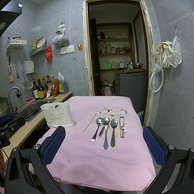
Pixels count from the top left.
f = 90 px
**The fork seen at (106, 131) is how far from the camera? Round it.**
Around 16 inches.

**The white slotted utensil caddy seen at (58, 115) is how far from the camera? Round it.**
Around 17 inches.

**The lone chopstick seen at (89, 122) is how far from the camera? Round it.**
Around 19 inches.

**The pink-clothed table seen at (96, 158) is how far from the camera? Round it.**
Around 10 inches.

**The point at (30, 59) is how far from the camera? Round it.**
Around 36 inches.

